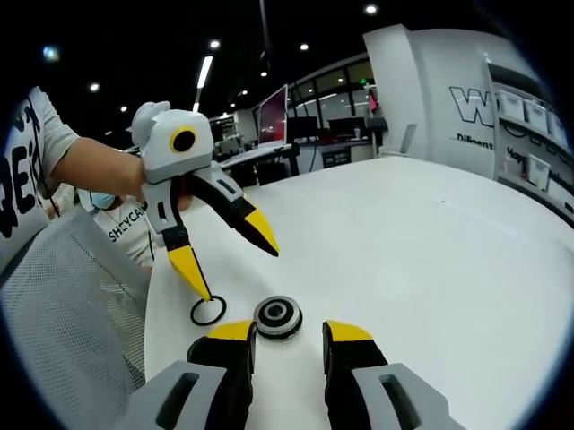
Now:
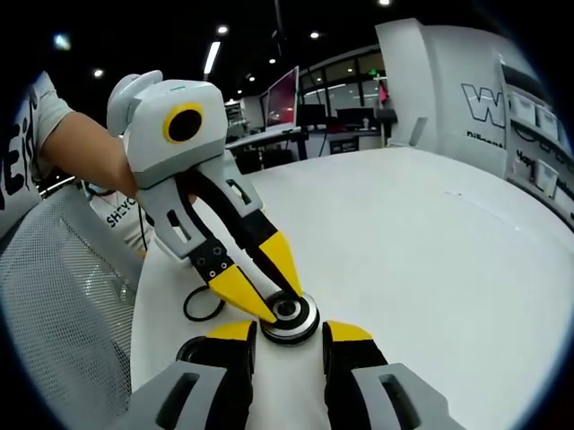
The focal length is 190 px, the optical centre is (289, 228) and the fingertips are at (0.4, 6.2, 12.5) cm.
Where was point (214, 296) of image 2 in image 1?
[217, 300]
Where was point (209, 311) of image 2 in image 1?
[214, 315]
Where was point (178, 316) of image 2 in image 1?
[186, 322]
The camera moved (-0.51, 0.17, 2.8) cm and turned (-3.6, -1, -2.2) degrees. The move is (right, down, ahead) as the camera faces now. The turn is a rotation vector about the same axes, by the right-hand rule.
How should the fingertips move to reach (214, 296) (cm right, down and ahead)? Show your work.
Match in image 1: (217, 300)
Lens distortion: too large to triangulate
Depth ≈ 16.0 cm
Right of the camera ≈ -7.0 cm
Down from the camera ≈ 6.4 cm
From the fingertips = (right, down, depth) - fingertips = (-7.0, 6.4, 16.0) - (0.4, 6.2, 12.5) = (-7.4, 0.2, 3.5) cm
Is that point where the fingertips would close? no
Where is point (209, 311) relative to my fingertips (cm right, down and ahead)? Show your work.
Match in image 1: (214, 315)
Lens distortion: too large to triangulate
Depth ≈ 14.5 cm
Right of the camera ≈ -7.0 cm
Down from the camera ≈ 7.3 cm
From the fingertips = (right, down, depth) - fingertips = (-7.0, 7.3, 14.5) - (0.4, 6.2, 12.5) = (-7.4, 1.1, 2.0) cm
Is that point where the fingertips would close? no
